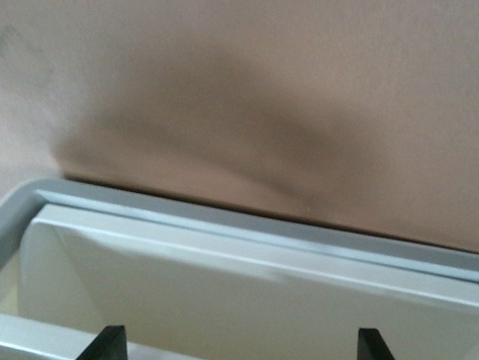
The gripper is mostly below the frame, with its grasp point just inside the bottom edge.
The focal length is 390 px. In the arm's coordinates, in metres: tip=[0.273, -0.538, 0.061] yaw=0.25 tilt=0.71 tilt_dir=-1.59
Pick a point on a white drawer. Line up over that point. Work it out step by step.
White drawer: pixel (274, 298)
Where the gripper would land: (242, 349)
Offset right in the picture: about 0.003 m
Offset up in the picture: about -0.038 m (measured in the arm's xy plane; from this camera angle, the point appears above the landing spot)
Picture right, in the arm's axes = (cos(yaw), sin(yaw)) = (cos(0.25), sin(0.25)) = (0.969, 0.247)
Picture up, in the arm's axes = (-sin(yaw), cos(yaw)) = (-0.247, 0.969)
Move = offset right * picture right + offset up * picture up = 0.003 * (0.969, 0.247) + (-0.038) * (-0.247, 0.969) = (0.012, -0.036) m
Goal = tip + move = (0.273, -0.538) + (0.012, -0.036) = (0.285, -0.574) m
Distance to move = sqrt(0.012^2 + (-0.036)^2) = 0.038 m
Lined up already (within 0.02 m)? 0.038 >= 0.02, so no
